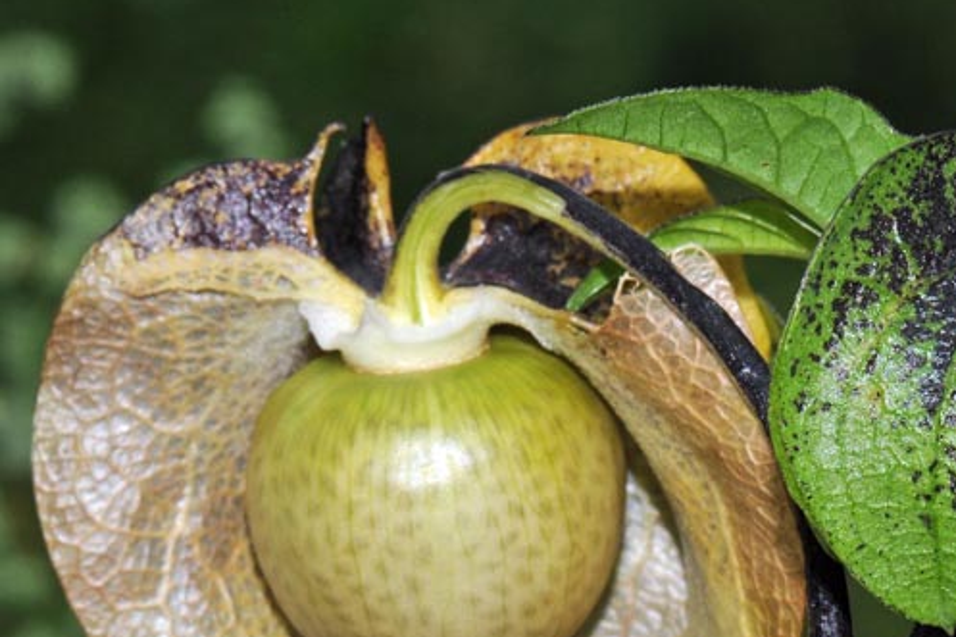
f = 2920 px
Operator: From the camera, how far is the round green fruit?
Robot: 0.130m
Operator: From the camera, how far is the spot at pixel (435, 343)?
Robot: 0.134m
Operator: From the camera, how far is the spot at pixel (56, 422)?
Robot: 0.137m
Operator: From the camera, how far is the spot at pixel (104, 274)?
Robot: 0.134m
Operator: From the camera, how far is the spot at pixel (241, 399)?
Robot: 0.139m
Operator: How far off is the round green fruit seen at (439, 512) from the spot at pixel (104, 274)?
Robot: 0.019m
